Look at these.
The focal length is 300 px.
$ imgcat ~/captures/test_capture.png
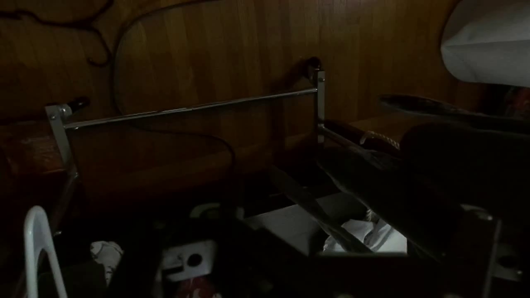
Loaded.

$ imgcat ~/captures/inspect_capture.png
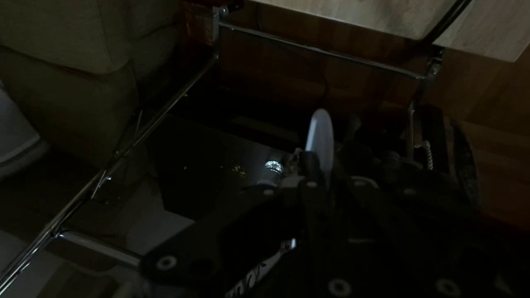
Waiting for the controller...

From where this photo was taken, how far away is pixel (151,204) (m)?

1.444 m

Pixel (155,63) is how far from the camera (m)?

1.022 m

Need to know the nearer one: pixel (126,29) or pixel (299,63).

pixel (126,29)

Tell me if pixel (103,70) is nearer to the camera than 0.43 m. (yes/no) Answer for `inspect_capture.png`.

no

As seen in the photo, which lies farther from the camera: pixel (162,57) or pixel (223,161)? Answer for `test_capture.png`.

pixel (223,161)

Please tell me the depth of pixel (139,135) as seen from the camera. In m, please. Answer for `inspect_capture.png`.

0.771 m

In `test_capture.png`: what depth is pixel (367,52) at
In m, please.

1.044 m

